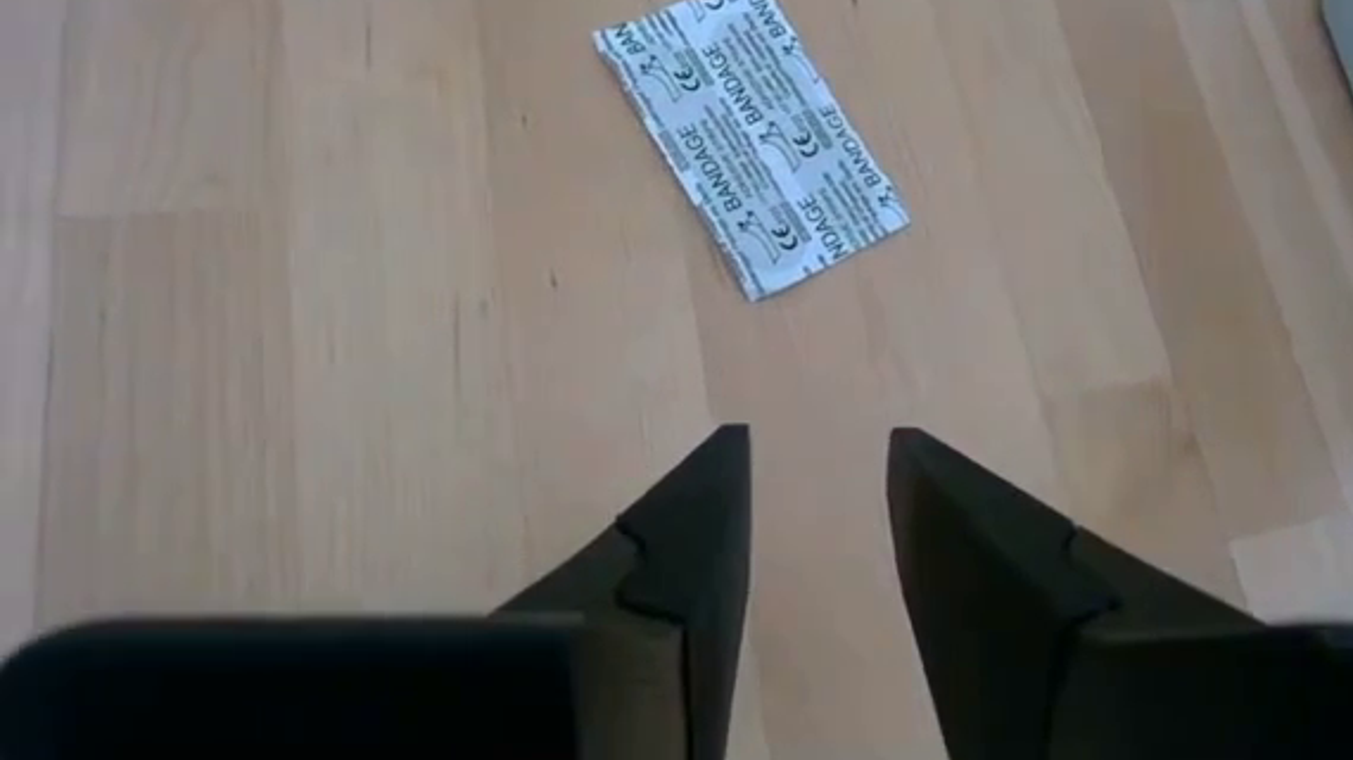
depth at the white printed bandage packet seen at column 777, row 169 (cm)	21.9
